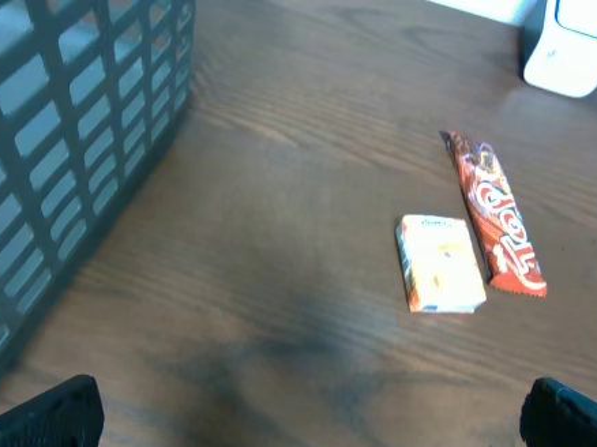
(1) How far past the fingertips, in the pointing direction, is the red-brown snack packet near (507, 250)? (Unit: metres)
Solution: Approx. 0.250 metres.
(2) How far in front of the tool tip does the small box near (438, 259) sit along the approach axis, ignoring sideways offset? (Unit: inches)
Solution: Roughly 8.9 inches ahead of the tips.
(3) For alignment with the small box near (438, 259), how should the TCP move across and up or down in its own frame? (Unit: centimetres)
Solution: To center the small box near (438, 259) on the tool axis, the gripper moves 9.7 centimetres to the right and 8.4 centimetres down.
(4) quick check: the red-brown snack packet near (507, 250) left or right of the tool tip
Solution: Right!
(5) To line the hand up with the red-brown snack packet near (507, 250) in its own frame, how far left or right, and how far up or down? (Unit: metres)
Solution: Move the gripper 0.161 metres to the right and 0.088 metres down.
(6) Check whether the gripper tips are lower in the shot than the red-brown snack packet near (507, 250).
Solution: Yes.
